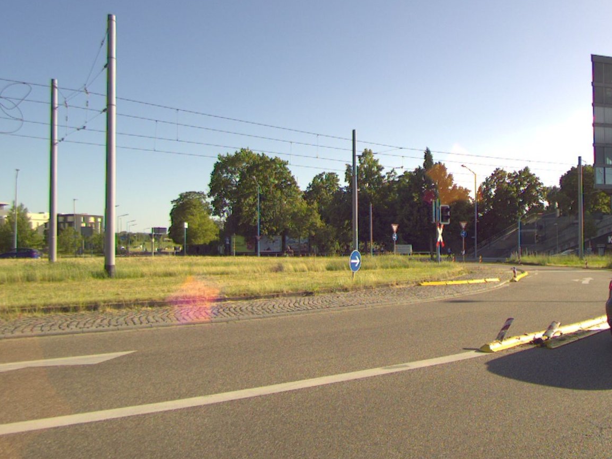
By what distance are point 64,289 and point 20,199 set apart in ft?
227

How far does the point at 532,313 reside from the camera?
9.67 metres

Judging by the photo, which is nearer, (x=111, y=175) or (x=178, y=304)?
(x=178, y=304)

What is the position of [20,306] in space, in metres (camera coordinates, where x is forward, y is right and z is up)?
(9.91, -5.08, -1.33)

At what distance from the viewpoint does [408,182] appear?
204 feet

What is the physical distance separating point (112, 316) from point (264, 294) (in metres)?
3.79

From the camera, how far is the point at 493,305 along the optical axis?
1085 cm

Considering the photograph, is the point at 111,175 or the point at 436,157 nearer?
the point at 111,175

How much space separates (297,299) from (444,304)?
313cm

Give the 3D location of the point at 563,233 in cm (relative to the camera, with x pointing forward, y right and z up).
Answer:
(7475, 3815, -63)

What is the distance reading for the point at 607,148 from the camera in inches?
2967

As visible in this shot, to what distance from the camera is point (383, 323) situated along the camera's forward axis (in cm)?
867

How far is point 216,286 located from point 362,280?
4269mm

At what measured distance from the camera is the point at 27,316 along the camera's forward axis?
891 centimetres

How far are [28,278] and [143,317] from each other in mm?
9020

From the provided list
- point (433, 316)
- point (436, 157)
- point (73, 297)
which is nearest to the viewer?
point (433, 316)

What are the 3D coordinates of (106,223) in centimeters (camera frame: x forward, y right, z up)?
(1826, -662, 18)

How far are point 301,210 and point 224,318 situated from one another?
58.7 metres

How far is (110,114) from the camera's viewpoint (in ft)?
60.3

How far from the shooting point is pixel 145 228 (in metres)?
65.1

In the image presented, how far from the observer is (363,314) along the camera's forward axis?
955cm

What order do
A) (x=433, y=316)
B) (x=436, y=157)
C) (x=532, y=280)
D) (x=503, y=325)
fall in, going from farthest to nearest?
1. (x=436, y=157)
2. (x=532, y=280)
3. (x=433, y=316)
4. (x=503, y=325)

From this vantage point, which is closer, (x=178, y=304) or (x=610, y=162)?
(x=178, y=304)
